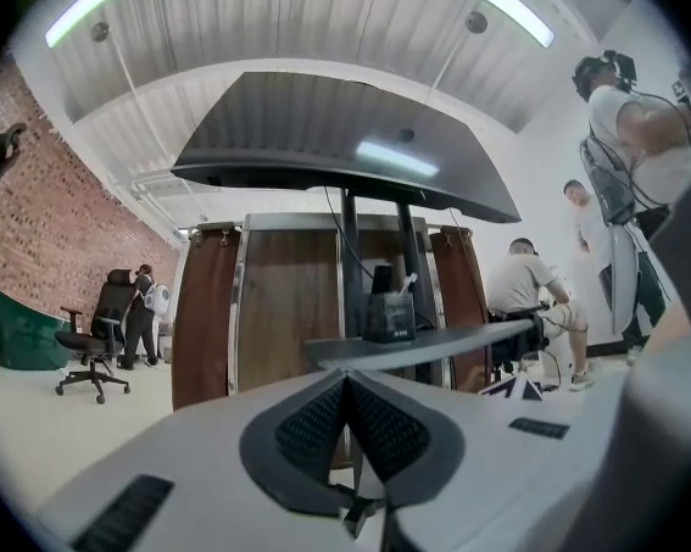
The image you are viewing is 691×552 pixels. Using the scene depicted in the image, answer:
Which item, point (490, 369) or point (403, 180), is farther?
point (490, 369)

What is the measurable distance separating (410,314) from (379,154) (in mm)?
485

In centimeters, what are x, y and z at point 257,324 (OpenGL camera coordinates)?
(-29.4, -16.4, -57.2)

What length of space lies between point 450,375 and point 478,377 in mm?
193

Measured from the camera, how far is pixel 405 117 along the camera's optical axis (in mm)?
646

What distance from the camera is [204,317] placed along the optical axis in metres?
0.58

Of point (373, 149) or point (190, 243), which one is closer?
point (373, 149)

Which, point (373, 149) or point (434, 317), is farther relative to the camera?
point (434, 317)

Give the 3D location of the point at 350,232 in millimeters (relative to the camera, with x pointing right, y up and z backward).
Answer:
(14, 130, -533)

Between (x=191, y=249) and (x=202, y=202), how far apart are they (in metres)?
3.05

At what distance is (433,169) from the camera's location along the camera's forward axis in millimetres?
545

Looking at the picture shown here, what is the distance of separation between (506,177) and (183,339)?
3778 mm

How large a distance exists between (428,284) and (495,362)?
739 millimetres

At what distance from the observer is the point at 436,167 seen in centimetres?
55.7

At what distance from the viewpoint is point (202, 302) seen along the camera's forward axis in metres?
0.60

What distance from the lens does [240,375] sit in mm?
511

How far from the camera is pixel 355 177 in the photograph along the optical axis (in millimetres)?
450

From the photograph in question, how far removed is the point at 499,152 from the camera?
209.2 centimetres

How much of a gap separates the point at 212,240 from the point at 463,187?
101.3cm

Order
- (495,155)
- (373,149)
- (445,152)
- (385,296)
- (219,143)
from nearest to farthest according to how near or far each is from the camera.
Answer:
(385,296)
(219,143)
(373,149)
(445,152)
(495,155)

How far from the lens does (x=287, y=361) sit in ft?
1.79

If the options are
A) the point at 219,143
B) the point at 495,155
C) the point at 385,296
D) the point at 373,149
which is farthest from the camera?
the point at 495,155

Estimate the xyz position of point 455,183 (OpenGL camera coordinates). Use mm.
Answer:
(389, 330, -554)
